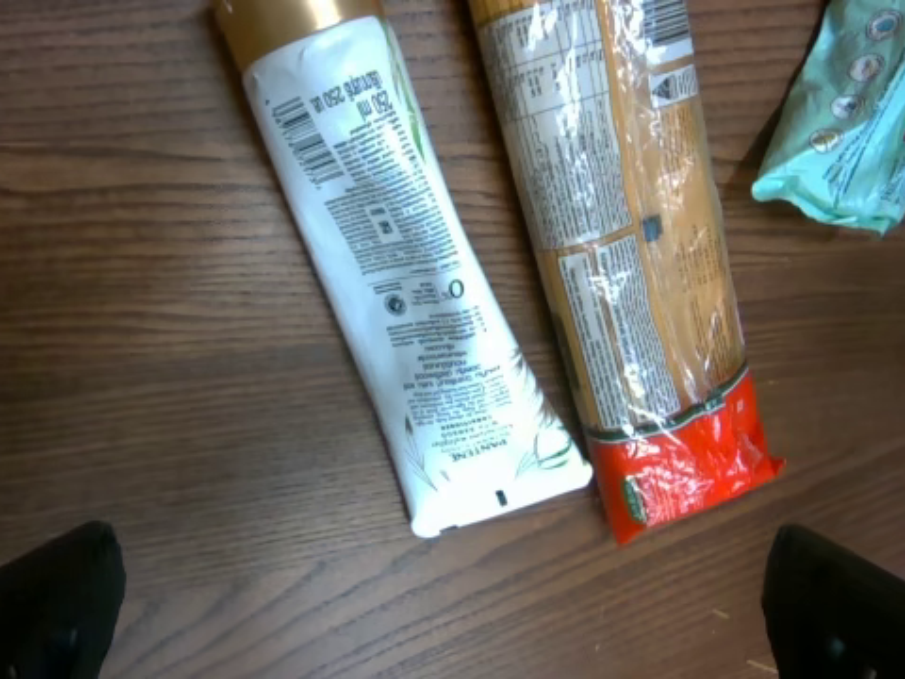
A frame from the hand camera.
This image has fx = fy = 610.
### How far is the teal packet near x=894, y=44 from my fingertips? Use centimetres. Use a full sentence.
The teal packet near x=894, y=44 is located 30.4 cm from the end effector's fingertips.

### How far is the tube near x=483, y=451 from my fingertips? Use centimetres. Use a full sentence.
The tube near x=483, y=451 is located 13.1 cm from the end effector's fingertips.

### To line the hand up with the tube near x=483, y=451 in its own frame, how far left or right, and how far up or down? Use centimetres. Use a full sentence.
Aligning the claw with the tube near x=483, y=451 in the gripper's own frame takes 1.8 cm to the right and 6.3 cm down.

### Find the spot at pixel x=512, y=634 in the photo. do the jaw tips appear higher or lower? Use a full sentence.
In the photo, the jaw tips appear higher than the spot at pixel x=512, y=634.

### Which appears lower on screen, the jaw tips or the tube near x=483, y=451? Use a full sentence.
In the camera image, the jaw tips appear lower than the tube near x=483, y=451.

